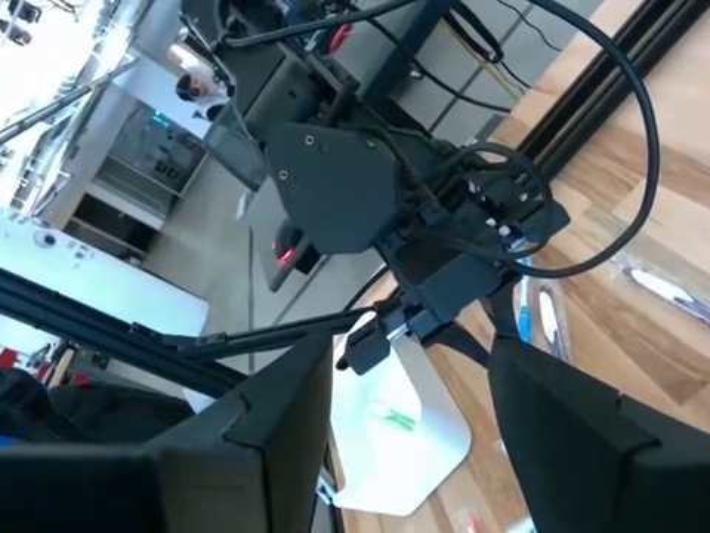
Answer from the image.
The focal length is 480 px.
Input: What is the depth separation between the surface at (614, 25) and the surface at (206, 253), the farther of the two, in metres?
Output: 4.65 m.
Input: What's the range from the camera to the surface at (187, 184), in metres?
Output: 4.91 m.
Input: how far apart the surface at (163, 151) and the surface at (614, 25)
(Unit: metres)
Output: 4.79 m.
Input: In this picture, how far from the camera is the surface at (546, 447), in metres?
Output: 0.08 m.
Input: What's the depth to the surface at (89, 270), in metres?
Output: 3.70 m.
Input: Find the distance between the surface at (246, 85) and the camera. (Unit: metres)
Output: 0.34 m.
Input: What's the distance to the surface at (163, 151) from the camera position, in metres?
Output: 4.76 m.
